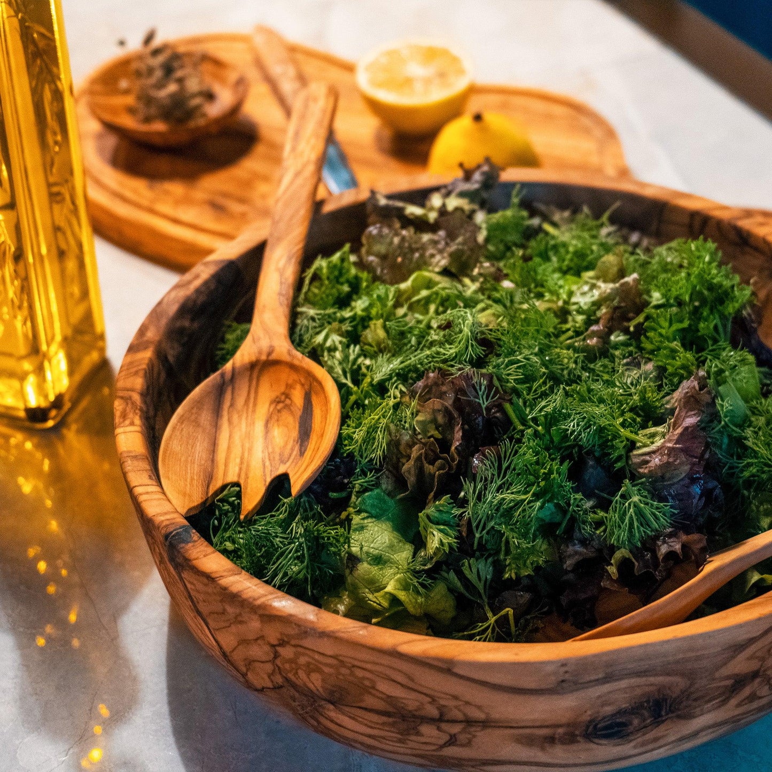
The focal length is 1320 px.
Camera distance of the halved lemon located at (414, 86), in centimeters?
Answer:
88.3 centimeters
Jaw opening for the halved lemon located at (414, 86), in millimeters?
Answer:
62 millimeters
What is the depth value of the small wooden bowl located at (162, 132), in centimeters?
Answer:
85.3 centimeters
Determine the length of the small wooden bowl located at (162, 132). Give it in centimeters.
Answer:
10.5 centimeters
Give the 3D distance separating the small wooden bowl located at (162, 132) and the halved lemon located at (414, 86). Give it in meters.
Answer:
0.171 meters
